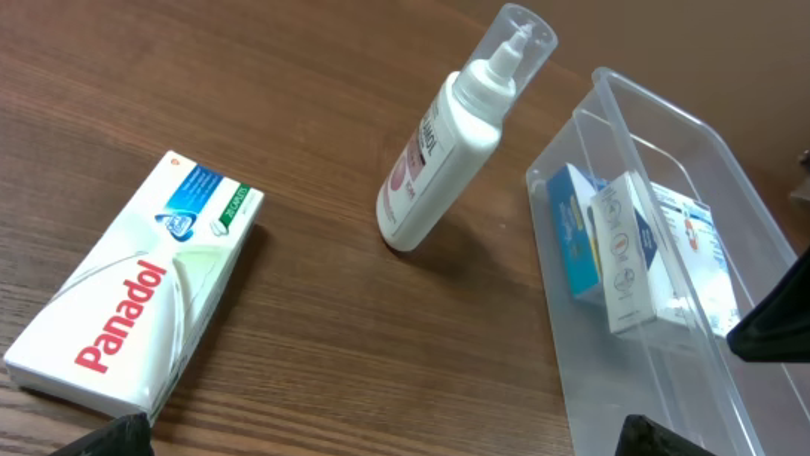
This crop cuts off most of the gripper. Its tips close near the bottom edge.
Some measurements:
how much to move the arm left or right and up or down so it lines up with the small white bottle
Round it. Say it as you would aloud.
three centimetres right, two centimetres up
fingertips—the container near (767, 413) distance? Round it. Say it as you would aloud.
thirty-one centimetres
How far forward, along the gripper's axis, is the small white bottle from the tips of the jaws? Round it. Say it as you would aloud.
seventeen centimetres
